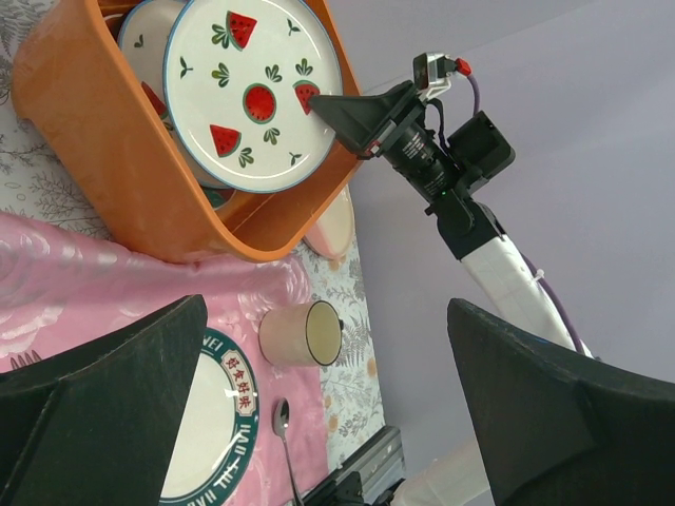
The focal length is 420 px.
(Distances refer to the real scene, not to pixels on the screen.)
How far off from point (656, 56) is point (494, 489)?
826mm

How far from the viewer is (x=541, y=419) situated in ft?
0.27

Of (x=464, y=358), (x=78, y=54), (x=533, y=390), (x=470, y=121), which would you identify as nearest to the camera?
(x=533, y=390)

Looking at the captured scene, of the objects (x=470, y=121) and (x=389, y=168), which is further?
(x=389, y=168)

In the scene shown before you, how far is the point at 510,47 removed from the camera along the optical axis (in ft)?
2.53

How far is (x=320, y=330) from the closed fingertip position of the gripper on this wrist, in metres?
0.41

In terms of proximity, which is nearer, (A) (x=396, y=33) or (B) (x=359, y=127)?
(B) (x=359, y=127)

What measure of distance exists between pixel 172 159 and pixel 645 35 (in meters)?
0.78

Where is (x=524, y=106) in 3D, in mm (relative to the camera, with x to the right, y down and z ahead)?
(363, -278, 761)

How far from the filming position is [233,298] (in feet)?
1.78

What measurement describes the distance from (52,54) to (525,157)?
2.391ft

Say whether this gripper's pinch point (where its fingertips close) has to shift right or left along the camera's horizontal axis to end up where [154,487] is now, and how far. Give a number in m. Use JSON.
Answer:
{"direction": "left", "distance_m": 0.045}

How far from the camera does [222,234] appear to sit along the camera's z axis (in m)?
0.32

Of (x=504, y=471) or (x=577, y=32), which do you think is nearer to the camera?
(x=504, y=471)

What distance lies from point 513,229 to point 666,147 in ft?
0.84

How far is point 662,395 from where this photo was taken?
0.204 feet

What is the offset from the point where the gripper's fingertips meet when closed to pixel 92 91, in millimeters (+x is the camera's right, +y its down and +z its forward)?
(-167, -136, 142)

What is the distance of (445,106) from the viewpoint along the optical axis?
0.84 metres

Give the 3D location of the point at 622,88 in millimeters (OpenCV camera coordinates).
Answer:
(489, -281, 680)

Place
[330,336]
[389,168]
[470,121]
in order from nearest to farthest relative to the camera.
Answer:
1. [470,121]
2. [330,336]
3. [389,168]

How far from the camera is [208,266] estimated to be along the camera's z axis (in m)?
0.46

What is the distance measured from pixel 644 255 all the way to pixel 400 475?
628mm

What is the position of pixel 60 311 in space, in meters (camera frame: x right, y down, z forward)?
(-0.237, 0.048, 0.361)

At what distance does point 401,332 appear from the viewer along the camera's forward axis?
882 mm

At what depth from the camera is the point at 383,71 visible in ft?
2.81

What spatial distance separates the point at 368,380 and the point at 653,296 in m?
0.51

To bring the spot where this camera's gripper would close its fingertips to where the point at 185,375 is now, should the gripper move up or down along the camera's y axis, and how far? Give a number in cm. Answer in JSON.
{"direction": "down", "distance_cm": 2.0}
